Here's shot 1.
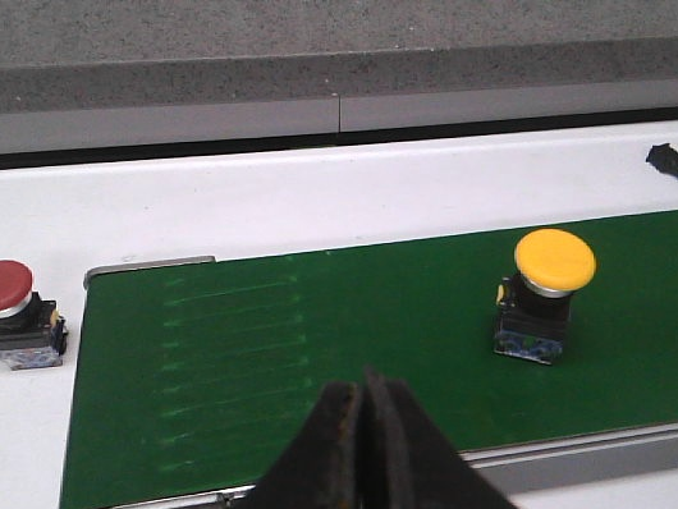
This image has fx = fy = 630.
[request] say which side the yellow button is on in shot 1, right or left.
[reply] right
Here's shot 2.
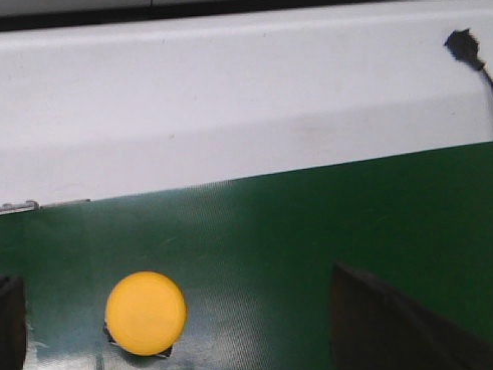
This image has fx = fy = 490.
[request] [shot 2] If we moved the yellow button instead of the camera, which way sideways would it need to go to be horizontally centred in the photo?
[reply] right
